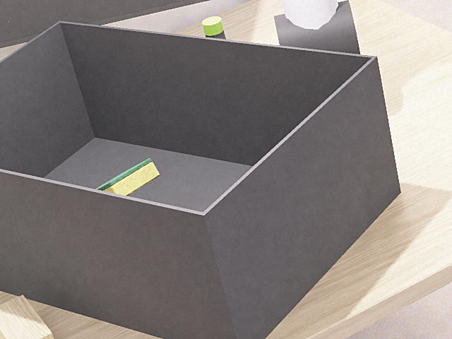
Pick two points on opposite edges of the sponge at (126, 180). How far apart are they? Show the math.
Real size ~ 3.0 cm
Edges: (122, 173), (133, 191)
Apparent size = sqrt((133 - 122)**2 + (191 - 173)**2) = 21 px
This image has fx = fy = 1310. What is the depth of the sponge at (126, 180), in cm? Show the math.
Depth = focal length * real size / apparent size = 1310 * 3.0 / 21 = 187.1 cm
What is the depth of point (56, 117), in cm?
214.0
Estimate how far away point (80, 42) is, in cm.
211.0
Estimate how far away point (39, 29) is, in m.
2.251
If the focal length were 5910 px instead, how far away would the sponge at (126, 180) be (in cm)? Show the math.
Depth = focal length * real size / apparent size = 5910 * 3.0 / 21 = 844.3 cm
